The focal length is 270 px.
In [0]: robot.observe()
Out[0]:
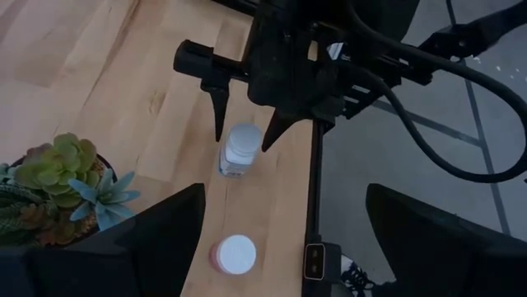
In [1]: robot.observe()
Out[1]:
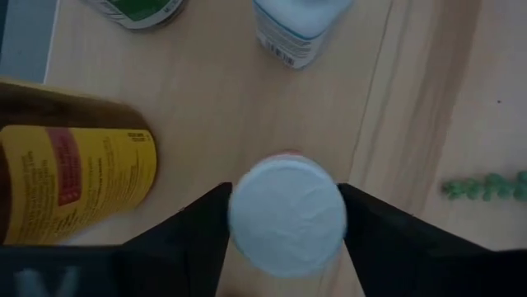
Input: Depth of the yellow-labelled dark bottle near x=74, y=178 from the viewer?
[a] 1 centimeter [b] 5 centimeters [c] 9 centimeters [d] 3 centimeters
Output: c
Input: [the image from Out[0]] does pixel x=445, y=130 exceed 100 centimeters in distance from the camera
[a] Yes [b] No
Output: a
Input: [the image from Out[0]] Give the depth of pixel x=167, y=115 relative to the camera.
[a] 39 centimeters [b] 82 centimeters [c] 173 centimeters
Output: a
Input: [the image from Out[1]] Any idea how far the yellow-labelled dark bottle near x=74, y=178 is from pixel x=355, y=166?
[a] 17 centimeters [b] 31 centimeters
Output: a
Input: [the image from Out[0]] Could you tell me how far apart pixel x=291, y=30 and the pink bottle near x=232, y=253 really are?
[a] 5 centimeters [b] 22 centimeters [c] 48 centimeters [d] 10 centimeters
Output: b
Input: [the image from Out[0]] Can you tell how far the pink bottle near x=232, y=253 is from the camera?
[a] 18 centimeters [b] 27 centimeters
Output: b
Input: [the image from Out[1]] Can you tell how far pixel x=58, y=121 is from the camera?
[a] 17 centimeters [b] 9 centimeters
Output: b
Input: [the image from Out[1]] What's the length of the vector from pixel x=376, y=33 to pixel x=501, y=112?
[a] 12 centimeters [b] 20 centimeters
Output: a
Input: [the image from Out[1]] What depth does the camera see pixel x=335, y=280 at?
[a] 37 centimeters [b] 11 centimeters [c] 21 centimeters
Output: c
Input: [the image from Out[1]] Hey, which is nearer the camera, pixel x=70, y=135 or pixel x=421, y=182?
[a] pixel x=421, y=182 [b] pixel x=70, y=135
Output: b
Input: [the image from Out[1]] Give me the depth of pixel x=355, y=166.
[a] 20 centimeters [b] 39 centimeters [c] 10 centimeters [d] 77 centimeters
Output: a
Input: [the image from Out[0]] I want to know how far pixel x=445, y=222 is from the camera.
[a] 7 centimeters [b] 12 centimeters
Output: a
